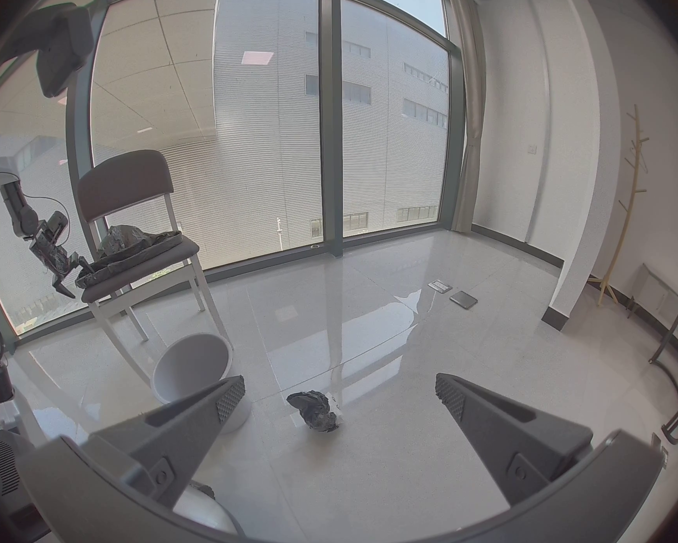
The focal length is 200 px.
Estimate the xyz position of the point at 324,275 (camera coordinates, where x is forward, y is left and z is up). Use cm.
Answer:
(124.9, 8.8, -2.2)

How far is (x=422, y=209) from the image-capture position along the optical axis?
6.659 ft

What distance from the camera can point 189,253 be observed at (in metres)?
0.504

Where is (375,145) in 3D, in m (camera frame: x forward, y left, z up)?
(1.451, -0.295, 1.009)

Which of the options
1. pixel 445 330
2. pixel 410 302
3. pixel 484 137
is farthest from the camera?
pixel 484 137

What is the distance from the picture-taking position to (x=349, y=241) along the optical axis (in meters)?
1.596

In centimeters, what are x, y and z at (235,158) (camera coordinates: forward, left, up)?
(102.5, 61.1, 67.5)

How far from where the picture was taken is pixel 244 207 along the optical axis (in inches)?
46.30

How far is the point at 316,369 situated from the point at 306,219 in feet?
3.513

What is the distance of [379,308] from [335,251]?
2.119 ft

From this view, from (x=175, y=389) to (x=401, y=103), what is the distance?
88.49 inches

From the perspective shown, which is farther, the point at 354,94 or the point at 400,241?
the point at 400,241

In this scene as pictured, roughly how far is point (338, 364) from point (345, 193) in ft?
4.047

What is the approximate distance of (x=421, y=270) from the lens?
1.304m

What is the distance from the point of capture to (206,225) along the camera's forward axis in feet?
3.576

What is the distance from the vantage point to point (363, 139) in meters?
1.378

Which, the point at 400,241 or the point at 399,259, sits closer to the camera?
the point at 399,259

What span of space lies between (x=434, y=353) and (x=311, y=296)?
65.1 cm

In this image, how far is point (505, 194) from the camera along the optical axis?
1.713 meters

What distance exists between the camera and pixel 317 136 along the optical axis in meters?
1.216

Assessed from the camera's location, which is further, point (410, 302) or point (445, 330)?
point (410, 302)

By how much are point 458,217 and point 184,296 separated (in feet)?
8.530

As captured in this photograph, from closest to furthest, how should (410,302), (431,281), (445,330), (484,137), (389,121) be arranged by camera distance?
(445,330)
(410,302)
(431,281)
(389,121)
(484,137)
